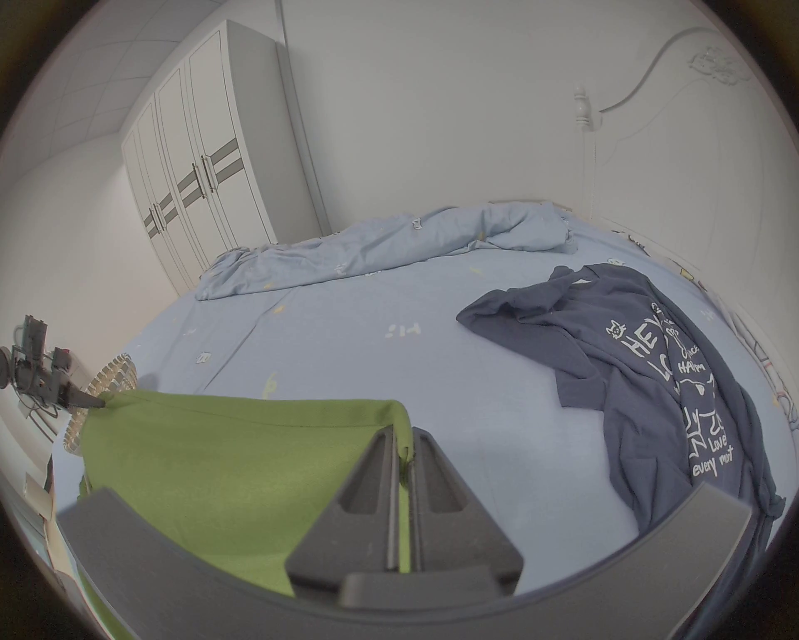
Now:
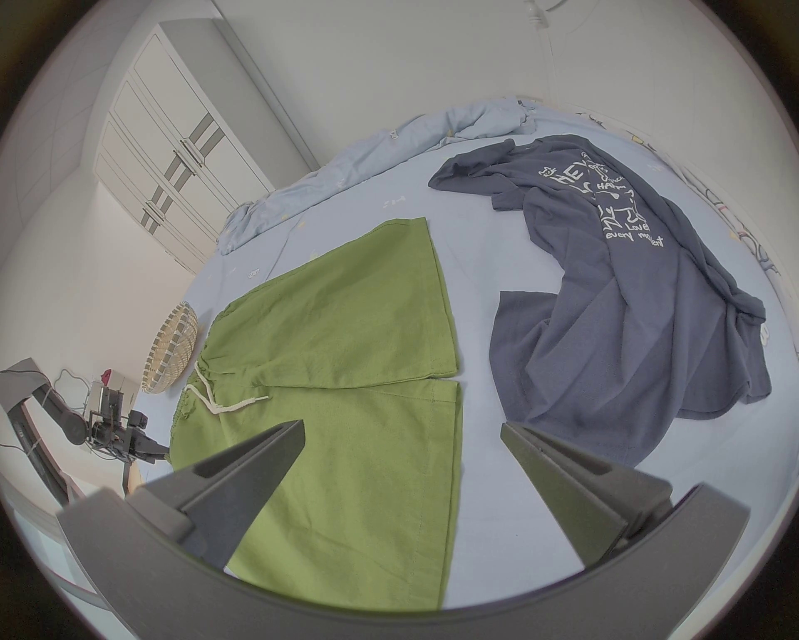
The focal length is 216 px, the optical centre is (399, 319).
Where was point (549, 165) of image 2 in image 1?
[616, 318]
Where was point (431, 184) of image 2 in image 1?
[462, 318]
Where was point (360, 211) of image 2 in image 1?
[353, 328]
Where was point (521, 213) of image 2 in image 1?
[598, 418]
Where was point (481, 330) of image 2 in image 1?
out of view
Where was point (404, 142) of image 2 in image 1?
[427, 237]
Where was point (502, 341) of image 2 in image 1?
out of view
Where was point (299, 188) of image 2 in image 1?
[294, 256]
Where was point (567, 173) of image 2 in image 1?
[639, 335]
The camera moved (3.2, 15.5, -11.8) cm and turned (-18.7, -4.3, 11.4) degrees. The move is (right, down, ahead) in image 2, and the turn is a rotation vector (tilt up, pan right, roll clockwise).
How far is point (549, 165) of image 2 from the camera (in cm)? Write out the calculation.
Same point in image 1: (616, 318)
Lens distortion: too large to triangulate
Estimated depth ≈ 29.6 cm
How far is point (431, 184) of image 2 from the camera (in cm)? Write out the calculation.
Same point in image 1: (462, 318)
Lens distortion: too large to triangulate
Estimated depth ≈ 38.4 cm
